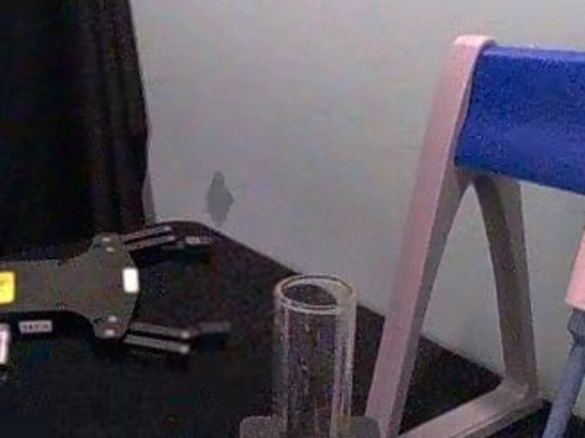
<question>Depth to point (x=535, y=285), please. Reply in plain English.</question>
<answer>That's 20.7 inches.</answer>
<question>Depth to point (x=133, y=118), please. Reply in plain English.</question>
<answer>That's 39.8 inches.</answer>
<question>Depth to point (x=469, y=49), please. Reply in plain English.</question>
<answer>That's 15.6 inches.</answer>
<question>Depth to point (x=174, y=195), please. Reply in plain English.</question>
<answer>That's 39.5 inches.</answer>
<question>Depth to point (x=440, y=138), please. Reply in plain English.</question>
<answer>That's 15.7 inches.</answer>
